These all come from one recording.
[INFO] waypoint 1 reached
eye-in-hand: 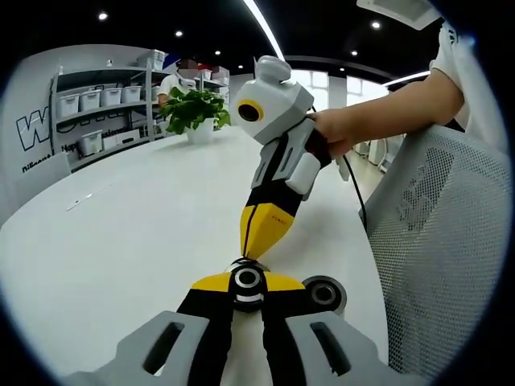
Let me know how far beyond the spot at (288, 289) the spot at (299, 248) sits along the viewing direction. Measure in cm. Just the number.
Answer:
9.3
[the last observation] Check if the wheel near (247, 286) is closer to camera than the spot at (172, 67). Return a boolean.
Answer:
True
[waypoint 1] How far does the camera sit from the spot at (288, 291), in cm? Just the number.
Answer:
8.3
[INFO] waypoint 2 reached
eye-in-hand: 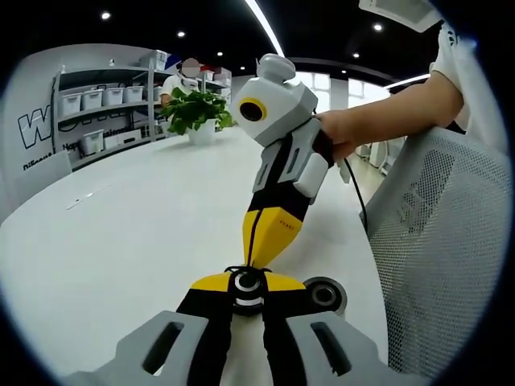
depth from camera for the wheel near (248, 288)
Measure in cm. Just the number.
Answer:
11.4
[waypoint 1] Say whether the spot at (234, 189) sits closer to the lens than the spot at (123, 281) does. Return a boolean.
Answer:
False
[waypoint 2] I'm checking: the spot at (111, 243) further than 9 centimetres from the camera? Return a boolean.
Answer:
True
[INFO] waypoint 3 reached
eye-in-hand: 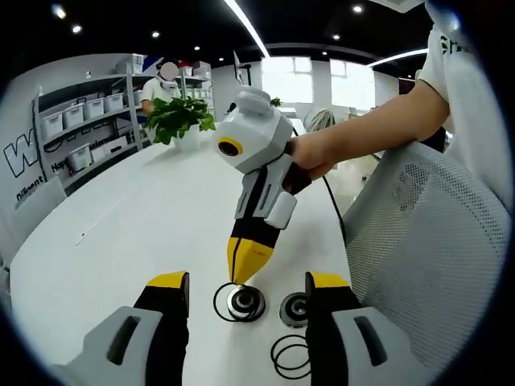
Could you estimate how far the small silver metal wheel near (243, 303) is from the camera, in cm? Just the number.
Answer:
15.7
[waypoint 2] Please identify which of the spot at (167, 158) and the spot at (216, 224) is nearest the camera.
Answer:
spot at (216, 224)
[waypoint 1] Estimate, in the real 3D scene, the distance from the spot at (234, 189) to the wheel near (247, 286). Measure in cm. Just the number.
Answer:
21.5
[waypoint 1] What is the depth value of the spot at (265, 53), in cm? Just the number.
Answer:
354.9
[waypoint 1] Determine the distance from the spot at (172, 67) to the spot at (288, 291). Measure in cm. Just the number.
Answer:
411.6
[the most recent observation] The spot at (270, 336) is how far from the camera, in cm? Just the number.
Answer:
13.7
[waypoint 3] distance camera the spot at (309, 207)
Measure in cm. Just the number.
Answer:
33.0
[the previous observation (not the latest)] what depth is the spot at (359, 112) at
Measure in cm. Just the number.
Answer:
16.8
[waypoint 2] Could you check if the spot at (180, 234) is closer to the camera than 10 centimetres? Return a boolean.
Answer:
False
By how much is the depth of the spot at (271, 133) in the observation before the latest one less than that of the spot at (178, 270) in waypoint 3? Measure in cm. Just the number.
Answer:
5.3
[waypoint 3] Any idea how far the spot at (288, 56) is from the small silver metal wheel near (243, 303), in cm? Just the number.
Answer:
601.8
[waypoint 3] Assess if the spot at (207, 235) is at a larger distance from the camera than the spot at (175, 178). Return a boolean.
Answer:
False
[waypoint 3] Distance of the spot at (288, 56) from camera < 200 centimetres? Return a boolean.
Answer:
False
